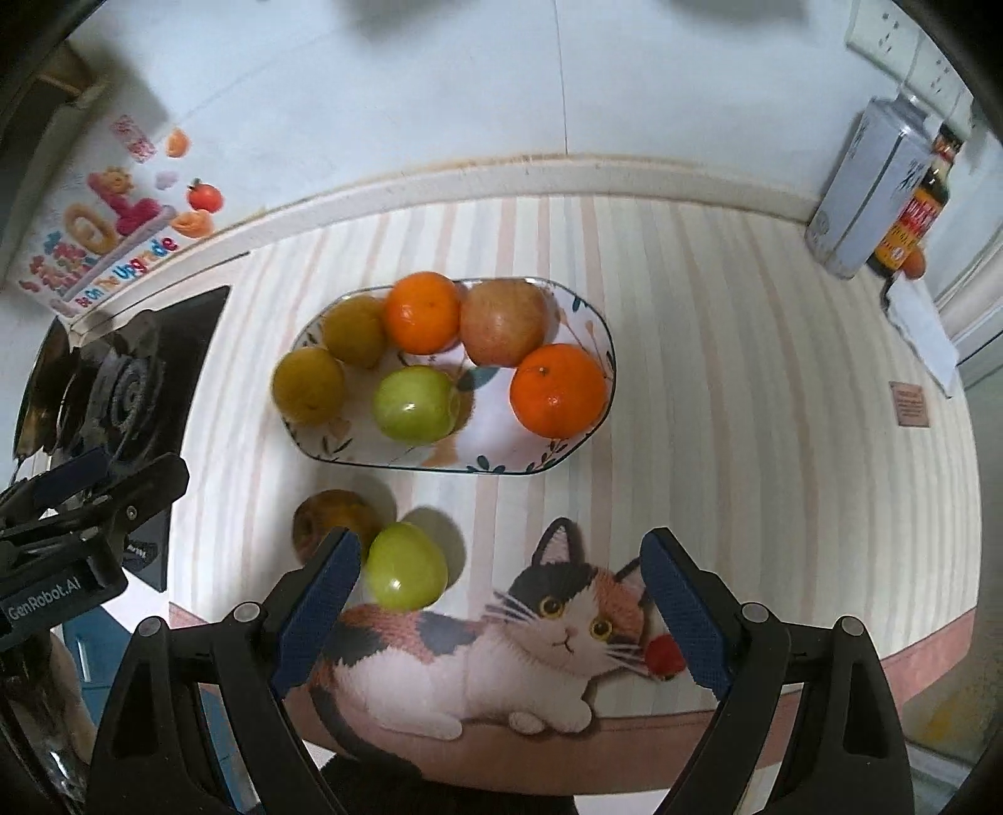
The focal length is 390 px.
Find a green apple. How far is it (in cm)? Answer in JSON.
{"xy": [414, 404], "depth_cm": 24.8}
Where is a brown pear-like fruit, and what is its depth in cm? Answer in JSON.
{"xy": [323, 516], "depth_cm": 23.4}
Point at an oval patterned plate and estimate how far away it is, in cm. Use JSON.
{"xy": [351, 454], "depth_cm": 28.2}
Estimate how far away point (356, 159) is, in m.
0.322
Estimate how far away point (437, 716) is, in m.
0.231
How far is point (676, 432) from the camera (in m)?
0.270
